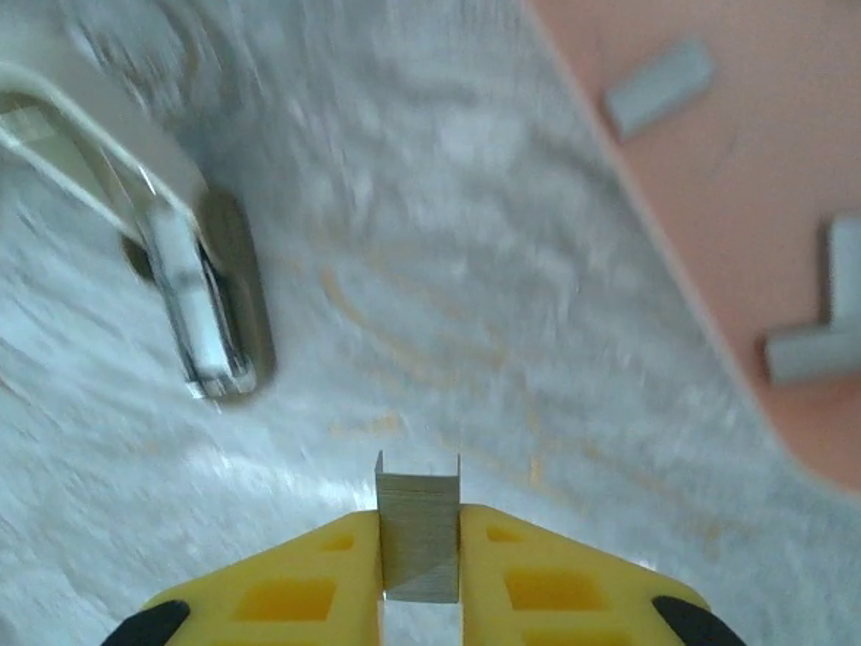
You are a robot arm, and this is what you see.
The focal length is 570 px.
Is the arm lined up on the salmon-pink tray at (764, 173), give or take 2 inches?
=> no
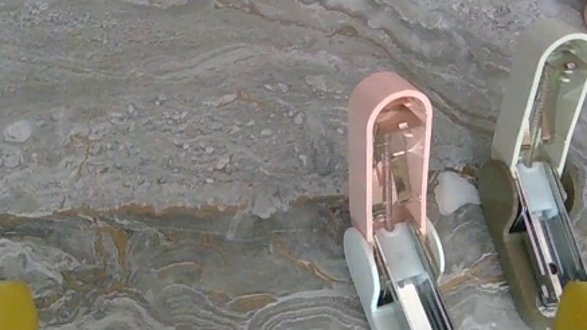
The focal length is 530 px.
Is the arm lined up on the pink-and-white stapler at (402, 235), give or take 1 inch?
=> no
